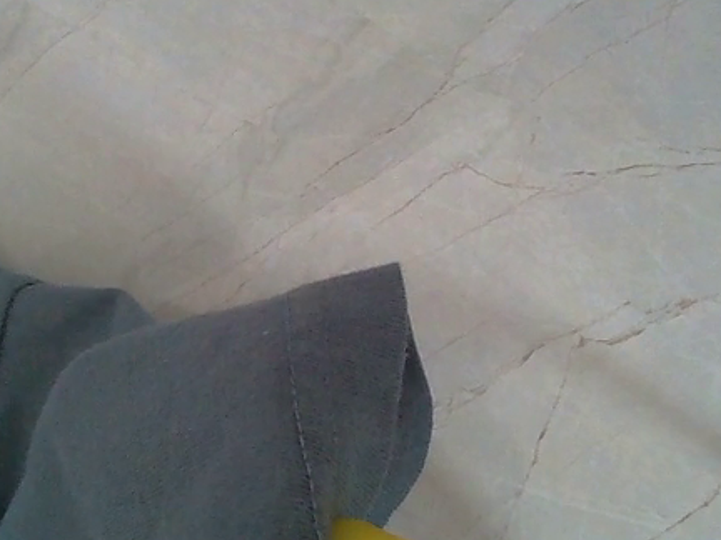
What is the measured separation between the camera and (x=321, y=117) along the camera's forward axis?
23.8cm

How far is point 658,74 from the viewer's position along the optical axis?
226mm

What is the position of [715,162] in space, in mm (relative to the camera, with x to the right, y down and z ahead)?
(113, -34, 220)

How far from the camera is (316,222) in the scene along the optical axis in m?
0.232

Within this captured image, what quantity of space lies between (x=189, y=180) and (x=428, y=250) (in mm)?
91

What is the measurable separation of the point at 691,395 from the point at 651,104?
95mm

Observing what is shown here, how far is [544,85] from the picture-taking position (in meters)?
0.230

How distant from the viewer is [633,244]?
0.219 metres

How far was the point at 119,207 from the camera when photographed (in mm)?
242

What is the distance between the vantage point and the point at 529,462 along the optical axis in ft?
0.697

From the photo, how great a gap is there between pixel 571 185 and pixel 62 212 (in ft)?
0.606

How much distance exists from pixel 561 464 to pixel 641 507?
1.06 inches

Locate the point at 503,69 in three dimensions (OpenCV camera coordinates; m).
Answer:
(0.048, -0.068, 0.233)

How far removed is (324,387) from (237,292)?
5.56 inches

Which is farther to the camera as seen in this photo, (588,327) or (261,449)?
(588,327)

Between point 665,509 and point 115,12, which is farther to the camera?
point 115,12

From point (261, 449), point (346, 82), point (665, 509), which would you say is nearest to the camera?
point (261, 449)

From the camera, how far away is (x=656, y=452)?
20.9cm

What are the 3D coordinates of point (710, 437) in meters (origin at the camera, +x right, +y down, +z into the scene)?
(0.108, 0.052, 0.208)

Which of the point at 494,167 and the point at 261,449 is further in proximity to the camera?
the point at 494,167

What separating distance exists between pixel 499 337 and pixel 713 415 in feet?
0.225

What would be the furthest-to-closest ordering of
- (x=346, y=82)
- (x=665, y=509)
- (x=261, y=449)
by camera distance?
(x=346, y=82) → (x=665, y=509) → (x=261, y=449)

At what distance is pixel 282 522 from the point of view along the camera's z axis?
0.081m
